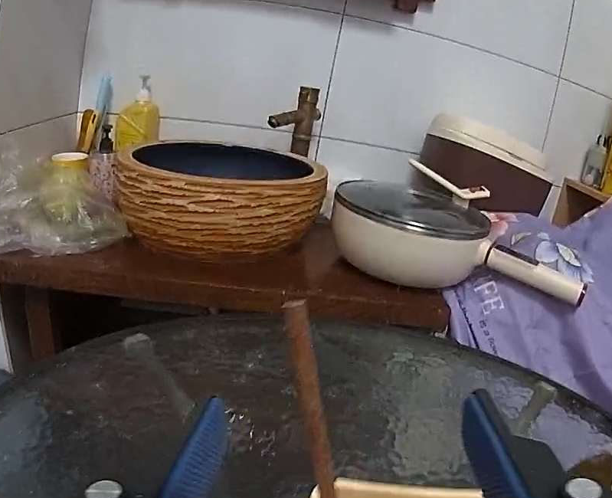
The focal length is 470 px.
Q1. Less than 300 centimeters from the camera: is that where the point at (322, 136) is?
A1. Yes.

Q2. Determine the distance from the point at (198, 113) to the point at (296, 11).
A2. The distance is about 32.6 centimeters.

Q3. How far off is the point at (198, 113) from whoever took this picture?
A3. I'd say 104.7 centimeters.

